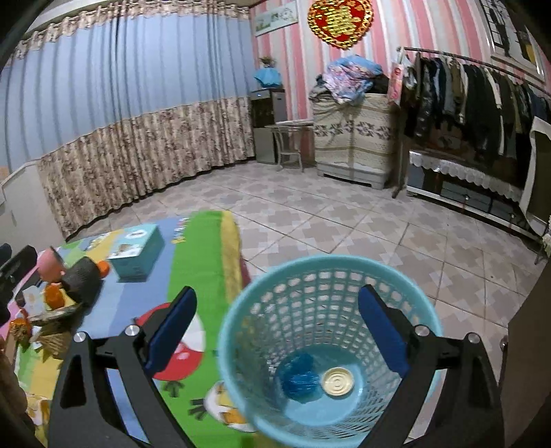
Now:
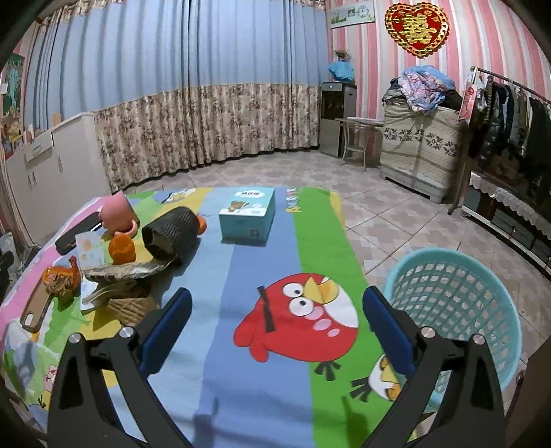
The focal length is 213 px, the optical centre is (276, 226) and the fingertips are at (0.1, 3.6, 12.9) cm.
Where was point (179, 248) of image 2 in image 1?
[84, 293]
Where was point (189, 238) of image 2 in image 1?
[93, 282]
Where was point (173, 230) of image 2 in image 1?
[79, 279]
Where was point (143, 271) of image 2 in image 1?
[61, 314]
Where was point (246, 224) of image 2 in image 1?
[129, 264]
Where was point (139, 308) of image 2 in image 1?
[58, 341]
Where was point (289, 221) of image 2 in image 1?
[171, 252]
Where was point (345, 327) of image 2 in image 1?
[192, 351]
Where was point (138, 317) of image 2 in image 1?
[58, 347]
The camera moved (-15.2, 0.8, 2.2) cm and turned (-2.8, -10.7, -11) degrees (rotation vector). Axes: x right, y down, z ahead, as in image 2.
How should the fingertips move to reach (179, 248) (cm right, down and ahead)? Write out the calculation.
Same point in image 1: (84, 293)
Lens distortion: too large to triangulate
Depth by eye: about 26.6 cm
Right of the camera: about -13.1 cm
Down from the camera: about 3.0 cm
From the fingertips = (right, down, depth) - fingertips = (-13.1, 3.0, 26.6) - (0.1, 3.6, 12.9) = (-13.2, -0.6, 13.7) cm
Would the fingertips close on that exact spot? no
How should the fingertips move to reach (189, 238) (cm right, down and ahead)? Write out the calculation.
Same point in image 1: (93, 282)
Lens distortion: too large to triangulate
Depth by eye: about 28.9 cm
Right of the camera: about -12.5 cm
Down from the camera: about 1.7 cm
From the fingertips = (right, down, depth) - fingertips = (-12.5, 1.7, 28.9) - (0.1, 3.6, 12.9) = (-12.6, -1.9, 16.0) cm
Would the fingertips close on that exact spot? no
